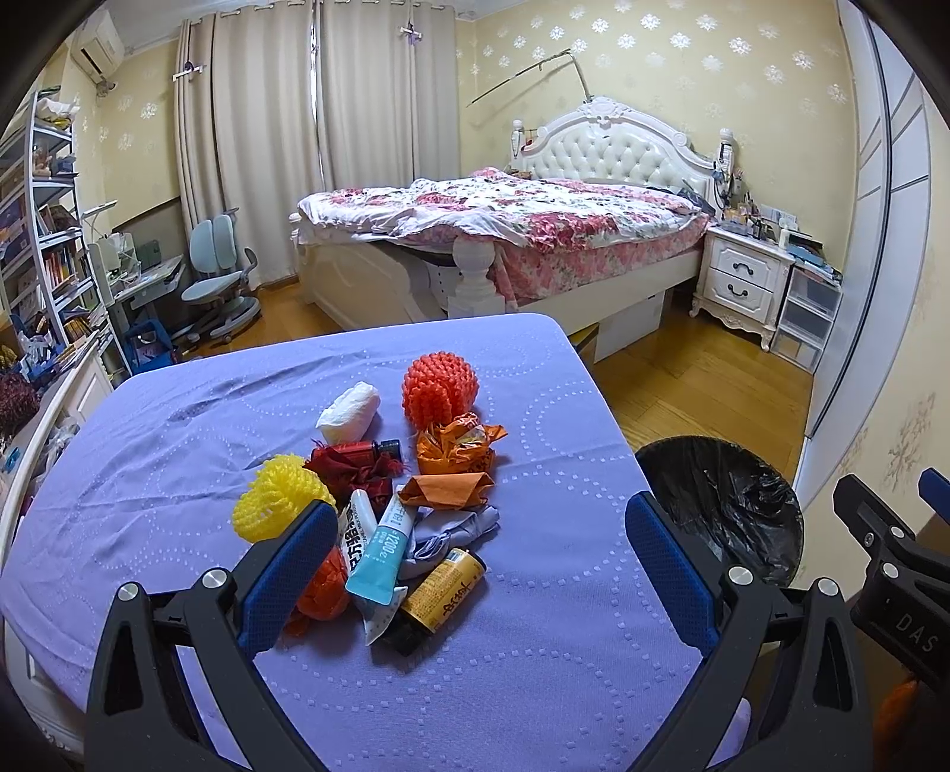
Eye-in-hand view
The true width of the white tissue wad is 4 centimeters.
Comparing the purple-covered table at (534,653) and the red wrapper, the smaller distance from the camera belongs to the purple-covered table.
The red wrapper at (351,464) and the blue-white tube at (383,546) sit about 8 centimeters from each other.
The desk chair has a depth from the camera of 184 centimeters.
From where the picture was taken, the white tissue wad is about 28 centimeters away.
